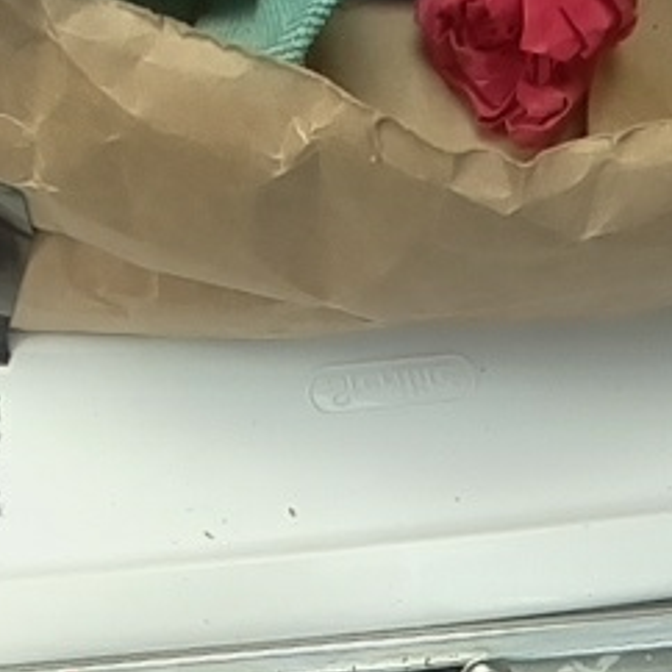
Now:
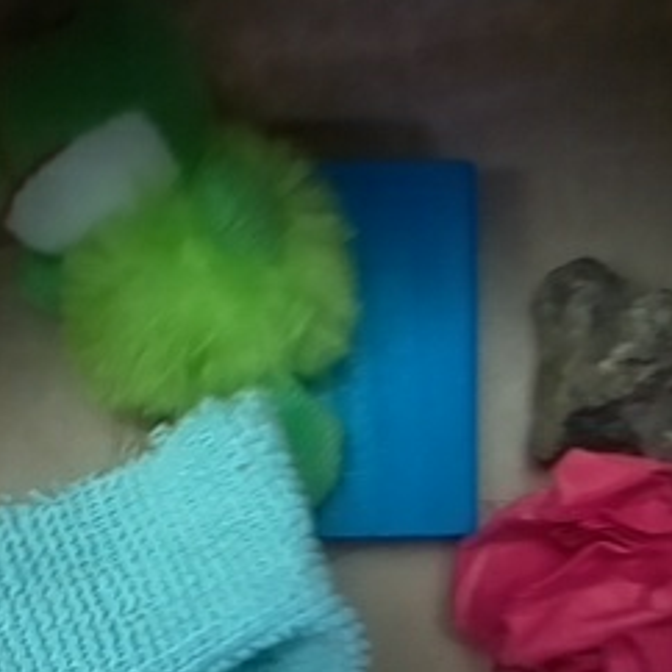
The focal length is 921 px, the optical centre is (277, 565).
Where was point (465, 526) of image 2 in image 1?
out of view
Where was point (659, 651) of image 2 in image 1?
out of view
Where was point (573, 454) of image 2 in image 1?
out of view
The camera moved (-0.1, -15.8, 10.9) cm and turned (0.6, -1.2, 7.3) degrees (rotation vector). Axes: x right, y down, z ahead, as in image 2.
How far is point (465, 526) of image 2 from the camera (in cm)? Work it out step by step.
Same point in image 1: out of view, so can't triangulate
Depth by eye ≈ 13.2 cm
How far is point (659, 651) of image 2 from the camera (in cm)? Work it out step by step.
Same point in image 1: out of view, so can't triangulate
Depth by eye ≈ 10.8 cm
